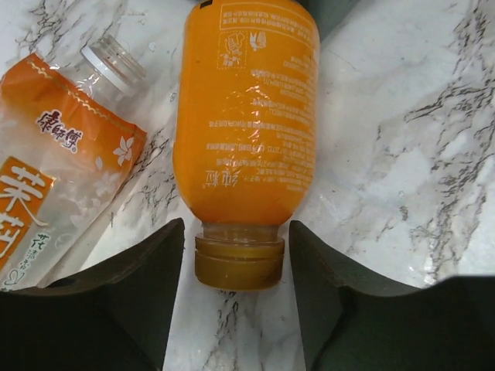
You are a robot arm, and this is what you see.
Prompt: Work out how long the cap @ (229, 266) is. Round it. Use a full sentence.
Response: The length of the cap @ (229, 266) is about 4 cm.

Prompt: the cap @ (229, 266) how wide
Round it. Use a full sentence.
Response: From the image, the width of the cap @ (229, 266) is estimated at 2 cm.

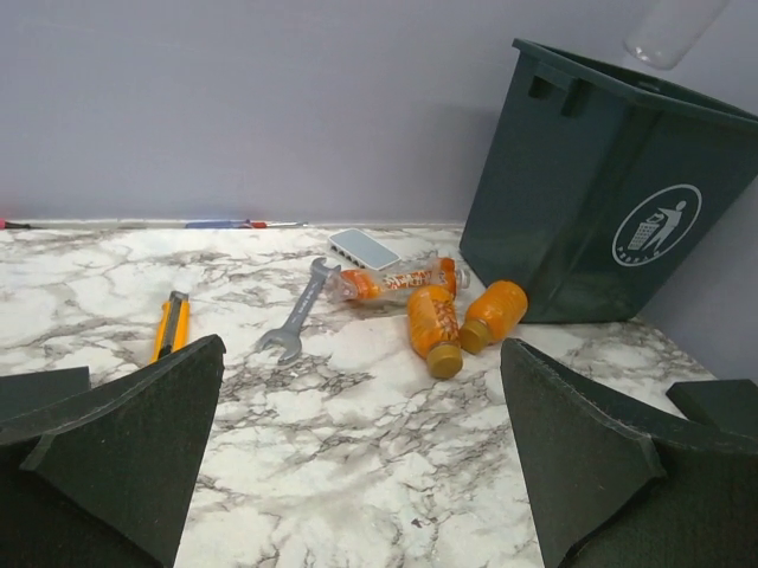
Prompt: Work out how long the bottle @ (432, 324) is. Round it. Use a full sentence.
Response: The length of the bottle @ (432, 324) is about 12 cm.

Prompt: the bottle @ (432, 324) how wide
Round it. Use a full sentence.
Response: From the image, the width of the bottle @ (432, 324) is estimated at 6 cm.

